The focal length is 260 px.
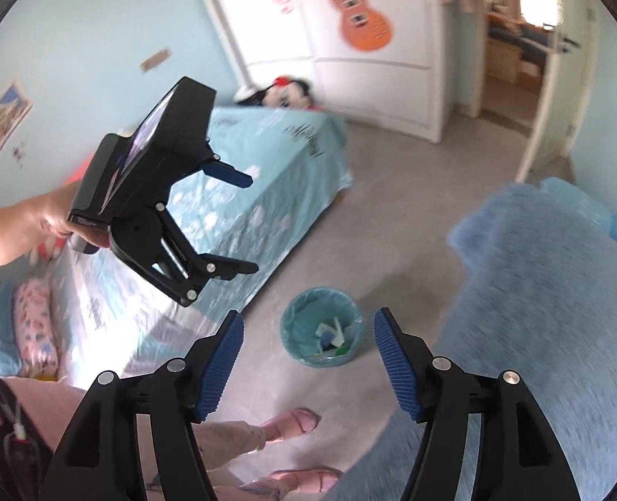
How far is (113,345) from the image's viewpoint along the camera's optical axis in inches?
24.41

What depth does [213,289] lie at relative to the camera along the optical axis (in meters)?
0.798

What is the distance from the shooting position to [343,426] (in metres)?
0.734

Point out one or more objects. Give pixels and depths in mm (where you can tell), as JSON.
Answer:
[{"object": "orange guitar sticker", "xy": [364, 21]}, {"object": "plush toy", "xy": [284, 94], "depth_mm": 1591}, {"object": "bed", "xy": [263, 179], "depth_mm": 824}]

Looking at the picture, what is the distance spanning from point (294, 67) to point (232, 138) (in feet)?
3.332

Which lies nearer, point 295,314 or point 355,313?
point 355,313

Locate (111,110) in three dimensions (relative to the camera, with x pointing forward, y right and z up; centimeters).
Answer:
(120.7, -138.2, 99.2)

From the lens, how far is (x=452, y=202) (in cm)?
110.7

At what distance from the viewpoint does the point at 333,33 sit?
1133mm

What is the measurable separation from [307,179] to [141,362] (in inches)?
34.52

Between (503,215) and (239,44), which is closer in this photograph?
(503,215)

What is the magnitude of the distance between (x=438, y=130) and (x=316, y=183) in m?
0.933

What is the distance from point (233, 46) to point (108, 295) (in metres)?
2.022

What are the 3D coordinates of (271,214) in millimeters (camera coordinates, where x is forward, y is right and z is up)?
(884, -127, 125)

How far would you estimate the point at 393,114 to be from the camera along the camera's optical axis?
55.74 inches

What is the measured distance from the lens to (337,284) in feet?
3.377

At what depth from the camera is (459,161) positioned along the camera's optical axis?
4.075 ft

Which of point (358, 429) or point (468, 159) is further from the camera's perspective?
point (468, 159)
